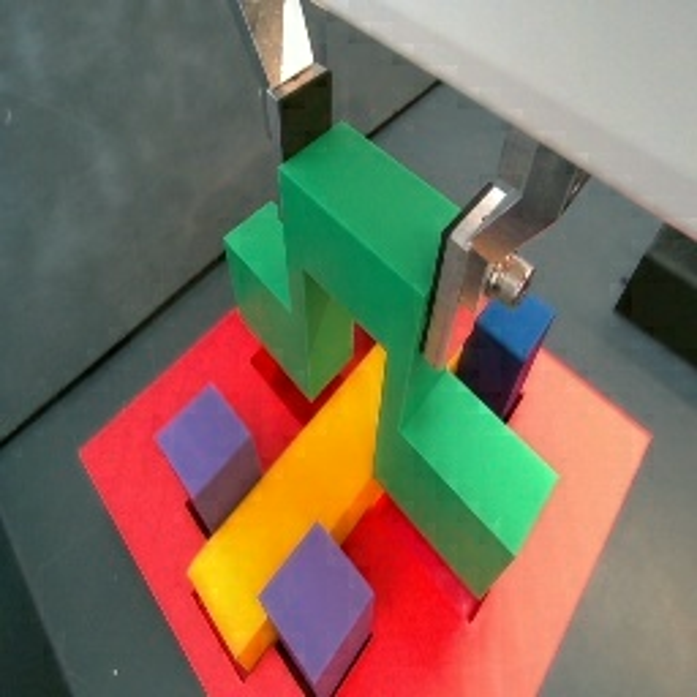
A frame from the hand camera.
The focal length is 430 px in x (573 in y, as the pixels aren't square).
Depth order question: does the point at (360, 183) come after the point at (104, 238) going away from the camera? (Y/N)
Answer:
N.
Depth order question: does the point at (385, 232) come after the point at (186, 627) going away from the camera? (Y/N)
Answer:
N.
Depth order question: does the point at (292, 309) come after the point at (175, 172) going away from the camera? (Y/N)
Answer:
N.
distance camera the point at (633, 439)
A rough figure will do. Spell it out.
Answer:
Twenty-four centimetres.
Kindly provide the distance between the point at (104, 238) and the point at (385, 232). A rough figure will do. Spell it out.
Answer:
Twenty-eight centimetres.
